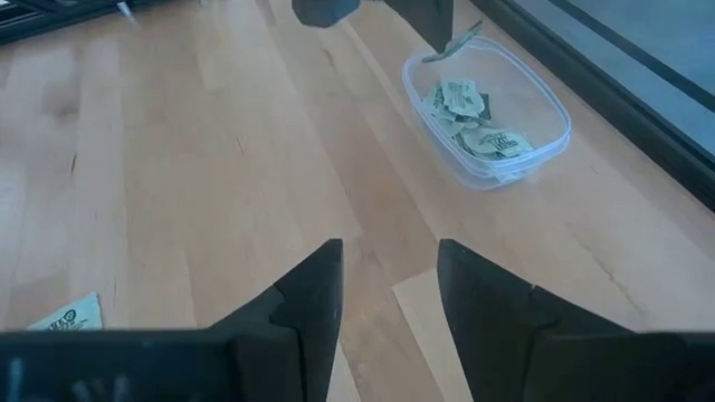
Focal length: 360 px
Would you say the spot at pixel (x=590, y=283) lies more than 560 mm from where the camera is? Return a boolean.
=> false
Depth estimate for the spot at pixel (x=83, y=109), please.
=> 40 cm
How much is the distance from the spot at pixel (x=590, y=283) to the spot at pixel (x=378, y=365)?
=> 15 cm
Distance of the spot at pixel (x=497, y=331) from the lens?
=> 7 cm
